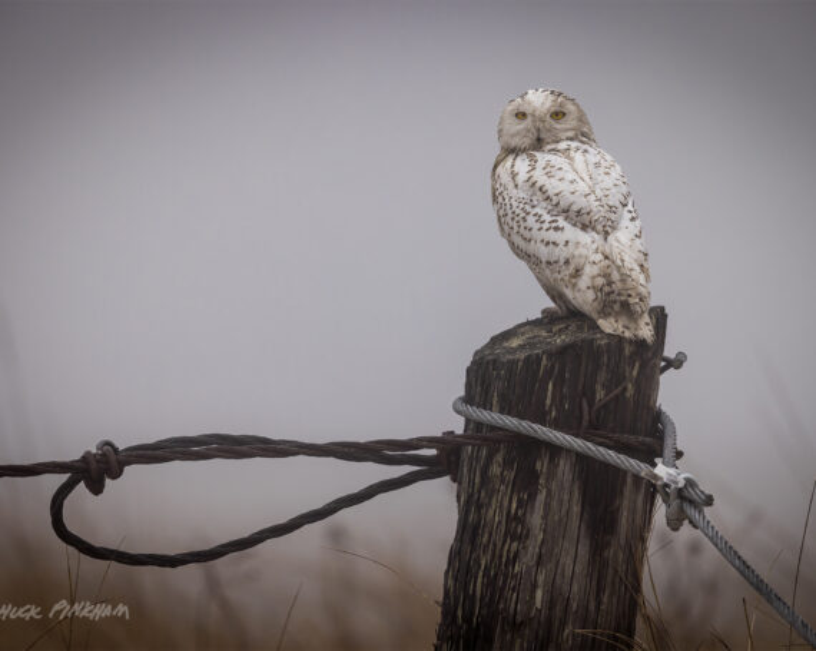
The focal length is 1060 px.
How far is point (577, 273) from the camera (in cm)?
193.9
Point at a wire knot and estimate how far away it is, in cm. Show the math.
Pixel: (102, 465)
Endpoints: (92, 492), (112, 441)
Size in pixels = sqrt((112 - 92)^2 + (492 - 441)^2) = 55 px
Actual size ≈ 9.3 cm
Depth = focal length * actual size / size in pixels = 1060 * 9.3 / 55 = 179.2 cm
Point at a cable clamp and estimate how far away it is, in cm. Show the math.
Pixel: (667, 477)
Endpoints: (643, 471), (695, 481)
Size in pixels = sqrt((695 - 643)^2 + (481 - 471)^2) = 53 px
Actual size ≈ 8.1 cm
Depth = focal length * actual size / size in pixels = 1060 * 8.1 / 53 = 162.0 cm
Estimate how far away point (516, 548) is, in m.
1.683
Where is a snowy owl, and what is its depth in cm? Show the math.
Pixel: (571, 212)
Endpoints: (517, 98), (629, 338)
Size in pixels = sqrt((629 - 517)^2 + (338 - 98)^2) = 265 px
Actual size ≈ 51.2 cm
Depth = focal length * actual size / size in pixels = 1060 * 51.2 / 265 = 204.8 cm
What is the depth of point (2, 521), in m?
2.706
